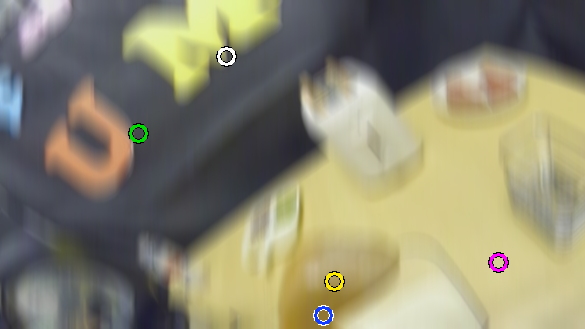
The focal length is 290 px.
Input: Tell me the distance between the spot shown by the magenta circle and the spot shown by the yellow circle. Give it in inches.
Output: 10.8 inches.
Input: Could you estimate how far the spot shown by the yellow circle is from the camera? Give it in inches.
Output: 3.1 inches.
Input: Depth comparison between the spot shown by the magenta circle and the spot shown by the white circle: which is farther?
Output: The spot shown by the white circle.
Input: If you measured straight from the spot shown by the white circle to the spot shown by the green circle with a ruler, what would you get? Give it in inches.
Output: 13.4 inches.
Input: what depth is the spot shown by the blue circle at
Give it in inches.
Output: 3.4 inches.
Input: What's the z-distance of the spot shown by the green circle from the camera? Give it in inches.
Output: 28.7 inches.
